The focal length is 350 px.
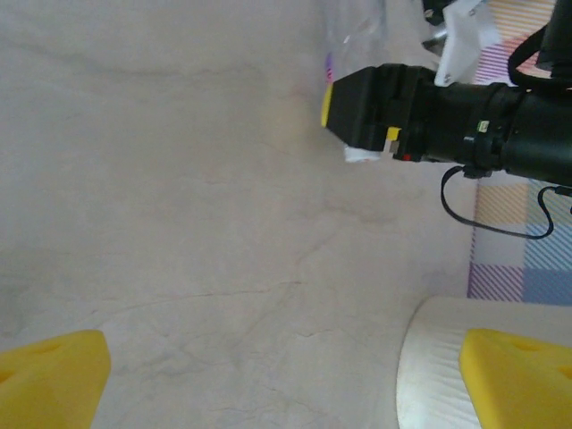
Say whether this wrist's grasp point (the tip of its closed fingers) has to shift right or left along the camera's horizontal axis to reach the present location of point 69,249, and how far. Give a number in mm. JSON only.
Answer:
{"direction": "left", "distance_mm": 114}

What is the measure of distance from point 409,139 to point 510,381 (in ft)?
0.66

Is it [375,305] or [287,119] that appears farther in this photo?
[375,305]

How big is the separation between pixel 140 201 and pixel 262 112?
0.13 meters

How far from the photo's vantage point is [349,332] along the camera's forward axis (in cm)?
37.3

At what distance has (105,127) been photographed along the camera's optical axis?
0.655ft

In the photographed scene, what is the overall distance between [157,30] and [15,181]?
0.12m

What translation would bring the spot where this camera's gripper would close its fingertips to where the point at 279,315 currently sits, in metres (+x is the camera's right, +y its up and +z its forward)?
(-0.002, -0.050, 0.206)

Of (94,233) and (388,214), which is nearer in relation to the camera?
(94,233)

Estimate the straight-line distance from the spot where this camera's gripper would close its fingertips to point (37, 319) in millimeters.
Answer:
150

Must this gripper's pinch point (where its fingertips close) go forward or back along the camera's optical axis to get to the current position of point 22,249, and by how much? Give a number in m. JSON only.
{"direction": "forward", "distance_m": 0.079}

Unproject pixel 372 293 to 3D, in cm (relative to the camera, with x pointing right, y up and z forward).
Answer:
(10.6, -9.1, 40.8)

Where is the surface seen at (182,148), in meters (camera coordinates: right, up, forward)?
(-0.066, 0.045, 0.235)

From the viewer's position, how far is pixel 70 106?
0.19m

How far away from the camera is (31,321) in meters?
0.17

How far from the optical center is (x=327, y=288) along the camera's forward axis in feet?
1.14

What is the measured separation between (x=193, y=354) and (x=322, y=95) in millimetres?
257

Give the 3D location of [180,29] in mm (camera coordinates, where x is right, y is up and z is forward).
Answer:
(-67, 125, 234)

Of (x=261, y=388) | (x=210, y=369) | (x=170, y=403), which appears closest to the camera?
(x=170, y=403)

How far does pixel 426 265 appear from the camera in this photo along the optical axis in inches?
20.44

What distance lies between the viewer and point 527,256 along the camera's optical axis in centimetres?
66.6

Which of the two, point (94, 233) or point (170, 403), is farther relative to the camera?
point (170, 403)

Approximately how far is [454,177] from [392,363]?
343 mm

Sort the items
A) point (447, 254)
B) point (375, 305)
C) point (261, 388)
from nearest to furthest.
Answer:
point (261, 388) → point (375, 305) → point (447, 254)

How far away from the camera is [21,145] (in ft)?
0.56

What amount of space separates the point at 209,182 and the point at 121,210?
6.5cm

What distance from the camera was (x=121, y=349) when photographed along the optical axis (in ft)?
0.67
